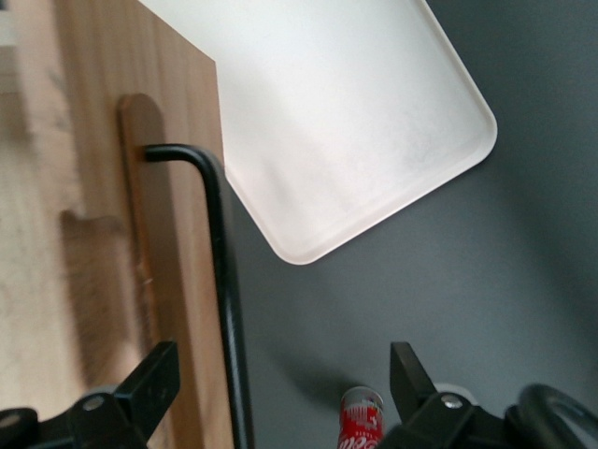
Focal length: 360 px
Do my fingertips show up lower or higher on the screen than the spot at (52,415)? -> Higher.
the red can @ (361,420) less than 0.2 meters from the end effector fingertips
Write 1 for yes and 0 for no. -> 0
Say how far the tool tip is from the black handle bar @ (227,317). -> About 1.1 inches.
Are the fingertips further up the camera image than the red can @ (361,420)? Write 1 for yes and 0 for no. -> 1.
